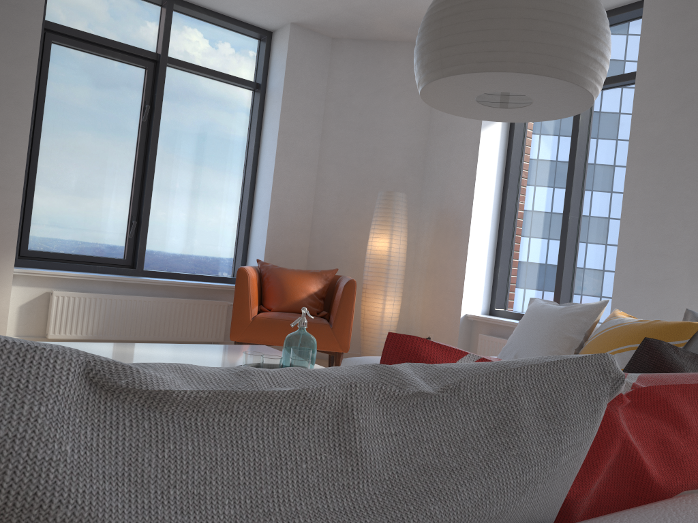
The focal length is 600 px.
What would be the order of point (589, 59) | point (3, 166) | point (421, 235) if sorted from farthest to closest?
1. point (421, 235)
2. point (3, 166)
3. point (589, 59)

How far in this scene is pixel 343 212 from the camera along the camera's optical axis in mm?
5618

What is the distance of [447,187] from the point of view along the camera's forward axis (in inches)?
206

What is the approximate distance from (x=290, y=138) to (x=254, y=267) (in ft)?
4.46

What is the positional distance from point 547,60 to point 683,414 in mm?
1256

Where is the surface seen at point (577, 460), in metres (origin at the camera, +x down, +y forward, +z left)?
(0.14, 0.44, -0.17)

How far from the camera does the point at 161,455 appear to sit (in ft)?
0.96

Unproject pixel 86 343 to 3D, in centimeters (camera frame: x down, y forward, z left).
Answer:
(34, 250, 109)

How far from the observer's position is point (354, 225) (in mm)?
5595

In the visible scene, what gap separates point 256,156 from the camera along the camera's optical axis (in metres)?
5.67

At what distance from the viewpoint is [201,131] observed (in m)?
5.48

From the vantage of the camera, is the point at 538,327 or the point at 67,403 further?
the point at 538,327

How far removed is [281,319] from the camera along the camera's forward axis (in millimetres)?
4371

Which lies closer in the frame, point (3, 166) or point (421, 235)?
point (3, 166)

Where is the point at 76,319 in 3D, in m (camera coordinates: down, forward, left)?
(0.44, 4.57, 2.06)

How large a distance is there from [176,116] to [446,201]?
2494 mm

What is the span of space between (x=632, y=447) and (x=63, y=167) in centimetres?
505

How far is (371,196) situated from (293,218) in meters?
0.75

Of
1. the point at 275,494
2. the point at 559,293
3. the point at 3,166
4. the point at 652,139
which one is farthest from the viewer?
the point at 559,293

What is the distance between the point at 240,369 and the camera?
391 mm

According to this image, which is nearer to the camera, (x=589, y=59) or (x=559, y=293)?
(x=589, y=59)

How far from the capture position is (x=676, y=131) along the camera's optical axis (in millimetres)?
3672

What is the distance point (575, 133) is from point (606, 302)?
2178 mm
